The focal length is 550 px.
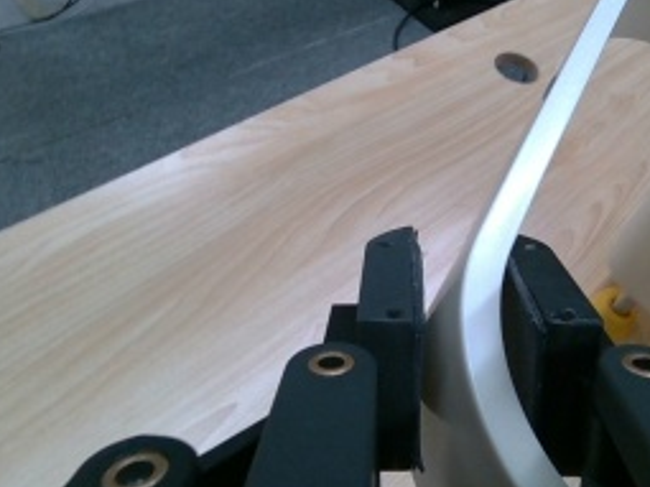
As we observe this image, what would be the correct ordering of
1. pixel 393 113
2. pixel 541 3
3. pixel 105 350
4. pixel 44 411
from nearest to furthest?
pixel 44 411 < pixel 105 350 < pixel 393 113 < pixel 541 3

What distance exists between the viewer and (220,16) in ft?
5.193

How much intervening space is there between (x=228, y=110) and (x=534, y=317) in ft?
4.510

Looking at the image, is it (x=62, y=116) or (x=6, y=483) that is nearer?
(x=6, y=483)

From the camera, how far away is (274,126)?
47.7 centimetres

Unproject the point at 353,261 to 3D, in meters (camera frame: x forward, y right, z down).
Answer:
(0.407, 0.022, 0.013)

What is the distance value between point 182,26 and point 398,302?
5.330 ft

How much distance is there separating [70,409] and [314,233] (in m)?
0.190

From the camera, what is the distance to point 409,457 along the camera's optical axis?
0.078m

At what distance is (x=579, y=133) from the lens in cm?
50.9

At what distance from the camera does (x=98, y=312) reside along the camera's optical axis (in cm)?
37.3

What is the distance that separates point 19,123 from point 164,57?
37.2 centimetres

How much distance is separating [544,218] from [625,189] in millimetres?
98

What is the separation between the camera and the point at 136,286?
15.15 inches

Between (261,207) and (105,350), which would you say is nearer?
(105,350)

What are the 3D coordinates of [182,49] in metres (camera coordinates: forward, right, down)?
(1.491, -0.362, -0.502)

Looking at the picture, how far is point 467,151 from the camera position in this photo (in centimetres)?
48.1

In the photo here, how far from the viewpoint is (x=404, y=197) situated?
17.51 inches

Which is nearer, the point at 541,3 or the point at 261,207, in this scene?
the point at 261,207

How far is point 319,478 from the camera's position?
2.12 inches

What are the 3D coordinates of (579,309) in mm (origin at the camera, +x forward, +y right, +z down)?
(73, 36, 9)

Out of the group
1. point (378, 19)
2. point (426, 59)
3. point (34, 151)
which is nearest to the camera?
point (426, 59)

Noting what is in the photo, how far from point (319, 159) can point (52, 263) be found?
0.205 meters
